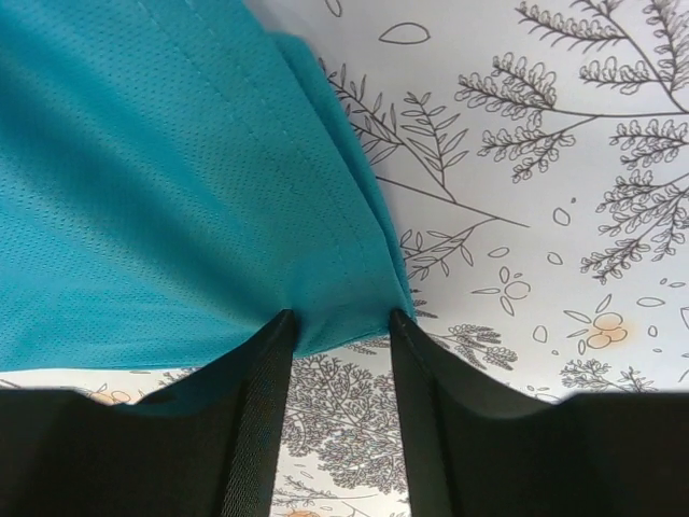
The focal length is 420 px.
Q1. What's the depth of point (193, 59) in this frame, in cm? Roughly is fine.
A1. 10 cm

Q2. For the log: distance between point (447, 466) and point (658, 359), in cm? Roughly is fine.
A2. 14 cm

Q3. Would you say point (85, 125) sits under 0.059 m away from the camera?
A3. No

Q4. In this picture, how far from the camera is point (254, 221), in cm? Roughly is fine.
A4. 13 cm

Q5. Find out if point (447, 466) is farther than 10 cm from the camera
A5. No

